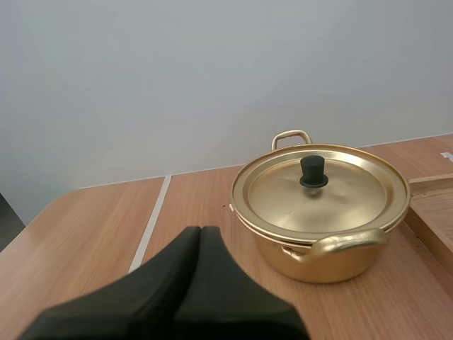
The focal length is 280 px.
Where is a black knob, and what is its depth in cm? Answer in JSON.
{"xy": [313, 178], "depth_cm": 26.7}
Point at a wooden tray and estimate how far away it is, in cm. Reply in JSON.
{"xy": [429, 215], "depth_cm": 30.1}
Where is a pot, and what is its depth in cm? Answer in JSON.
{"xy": [321, 205], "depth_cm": 24.7}
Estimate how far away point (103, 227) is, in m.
0.402
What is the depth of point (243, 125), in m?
0.463
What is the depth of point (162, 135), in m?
0.472
